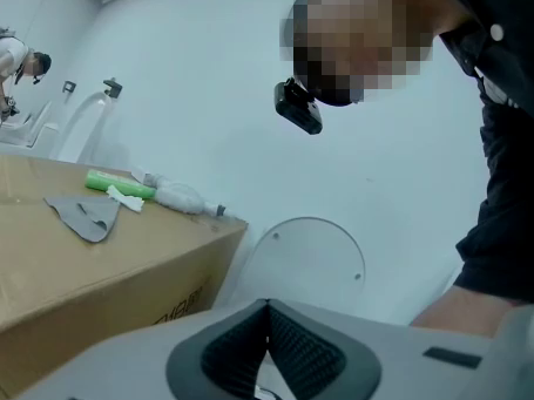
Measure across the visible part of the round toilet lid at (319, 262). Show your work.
Real size ≈ 34.2 cm
Endpoints: (245, 259), (364, 265)
Size in the image = sqrt((364 - 245)^2 + (265 - 259)^2) = 119 px
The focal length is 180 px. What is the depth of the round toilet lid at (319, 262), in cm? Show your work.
Depth = focal length * real size / size in the image = 180 * 34.2 / 119 = 51.7 cm
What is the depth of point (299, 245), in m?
0.49
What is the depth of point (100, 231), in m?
0.25
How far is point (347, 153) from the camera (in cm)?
66.3
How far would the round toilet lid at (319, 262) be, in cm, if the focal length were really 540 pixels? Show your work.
Depth = focal length * real size / size in the image = 540 * 34.2 / 119 = 155.2 cm
